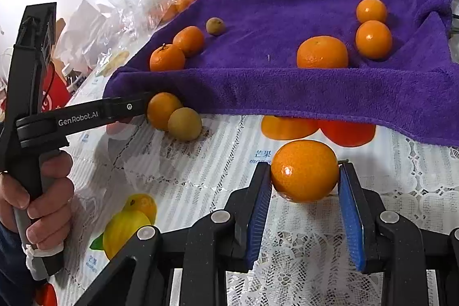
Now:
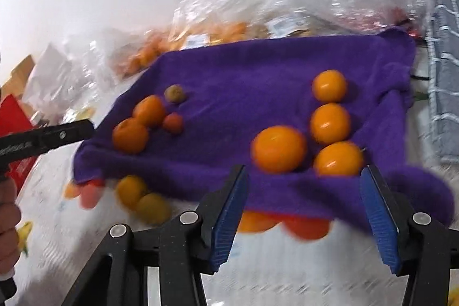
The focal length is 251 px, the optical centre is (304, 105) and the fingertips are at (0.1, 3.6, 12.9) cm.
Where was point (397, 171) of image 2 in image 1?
[443, 68]
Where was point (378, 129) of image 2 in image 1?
[421, 44]
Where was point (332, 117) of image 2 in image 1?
[376, 31]
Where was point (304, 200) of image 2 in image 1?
[350, 97]
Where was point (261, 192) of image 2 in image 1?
[303, 93]
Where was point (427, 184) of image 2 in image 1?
out of view
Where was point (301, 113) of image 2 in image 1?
[345, 34]
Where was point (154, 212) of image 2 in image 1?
[188, 128]
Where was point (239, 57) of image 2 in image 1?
out of view
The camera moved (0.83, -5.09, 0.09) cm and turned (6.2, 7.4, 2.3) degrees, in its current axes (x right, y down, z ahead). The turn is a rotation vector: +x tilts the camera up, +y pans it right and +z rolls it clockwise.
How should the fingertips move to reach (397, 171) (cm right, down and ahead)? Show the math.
In image 1: (443, 68)
Lens distortion: too large to triangulate
Depth ≈ 14.1 cm
Right of the camera ≈ 5.6 cm
Down from the camera ≈ 4.0 cm
From the fingertips = (right, down, depth) - fingertips = (5.6, 4.0, 14.1) - (0.1, 3.6, 12.9) = (5.5, 0.4, 1.2) cm
Between the fingers? no
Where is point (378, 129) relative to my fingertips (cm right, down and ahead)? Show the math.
In image 1: (421, 44)
Lens distortion: too large to triangulate
Depth ≈ 19.2 cm
Right of the camera ≈ 5.9 cm
Down from the camera ≈ 1.9 cm
From the fingertips = (right, down, depth) - fingertips = (5.9, 1.9, 19.2) - (0.1, 3.6, 12.9) = (5.8, -1.7, 6.3) cm
Between the fingers? no
